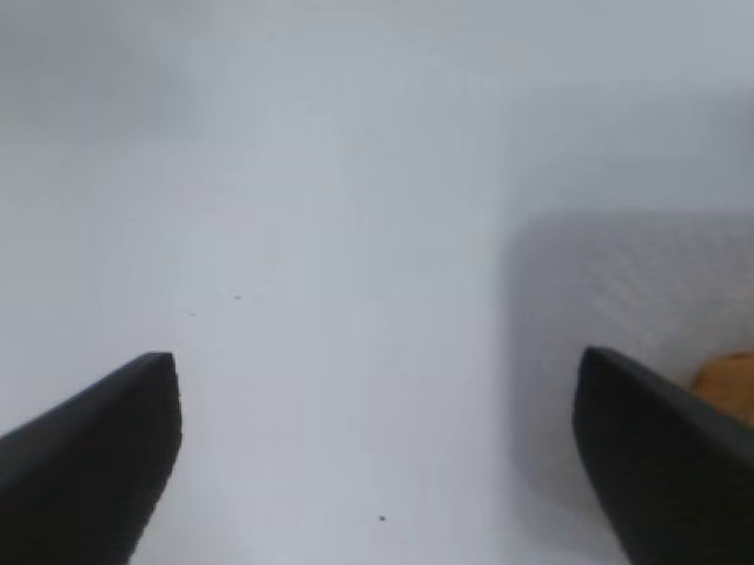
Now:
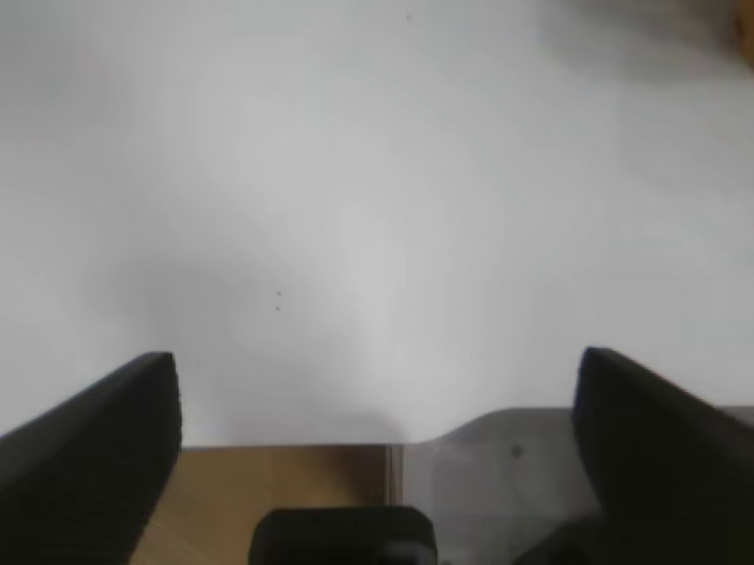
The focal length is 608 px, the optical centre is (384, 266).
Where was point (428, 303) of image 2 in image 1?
out of view
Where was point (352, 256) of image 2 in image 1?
out of view
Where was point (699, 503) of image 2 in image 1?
on the gripper
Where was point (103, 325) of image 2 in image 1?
out of view
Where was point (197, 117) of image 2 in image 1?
out of view
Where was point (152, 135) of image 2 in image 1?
out of view
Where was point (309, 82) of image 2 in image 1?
out of view
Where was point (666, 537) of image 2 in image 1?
on the gripper
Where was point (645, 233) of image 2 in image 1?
out of view
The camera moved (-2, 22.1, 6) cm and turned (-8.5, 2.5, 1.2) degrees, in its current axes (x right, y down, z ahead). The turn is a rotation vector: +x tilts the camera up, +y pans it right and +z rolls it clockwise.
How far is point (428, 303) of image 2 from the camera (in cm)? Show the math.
Match in image 1: out of view, so can't triangulate
Estimated depth ~ 32.2 cm
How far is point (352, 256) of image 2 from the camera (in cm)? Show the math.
Match in image 1: out of view, so can't triangulate
Estimated depth ~ 31.1 cm
